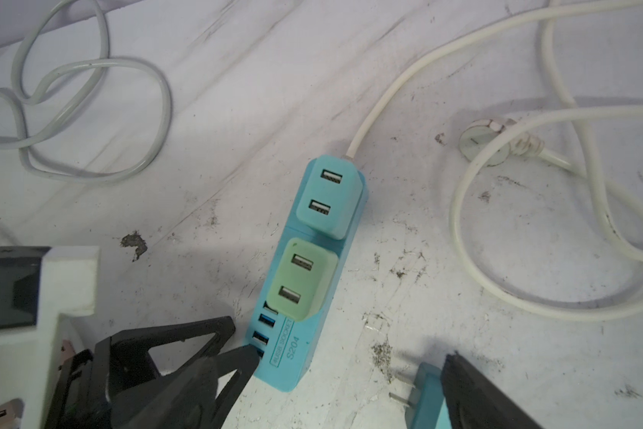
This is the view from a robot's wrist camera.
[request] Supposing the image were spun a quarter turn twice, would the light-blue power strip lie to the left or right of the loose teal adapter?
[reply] Right
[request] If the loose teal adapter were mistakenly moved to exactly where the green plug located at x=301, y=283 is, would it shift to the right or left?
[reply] Left
